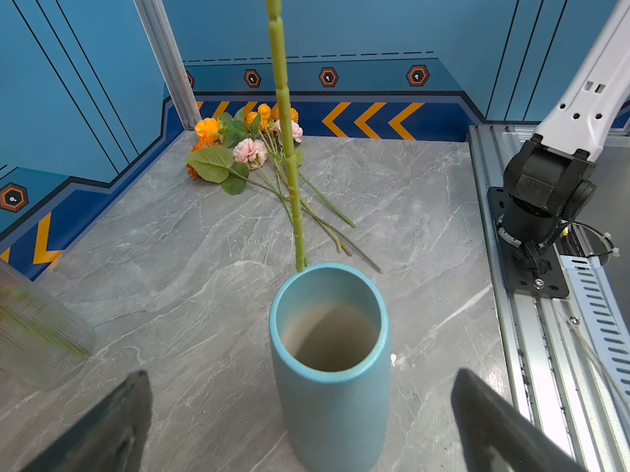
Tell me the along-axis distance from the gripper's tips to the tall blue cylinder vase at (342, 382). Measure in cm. 4.3cm
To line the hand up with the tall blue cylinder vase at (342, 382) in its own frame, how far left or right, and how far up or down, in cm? 2.2cm to the right / 5.6cm down
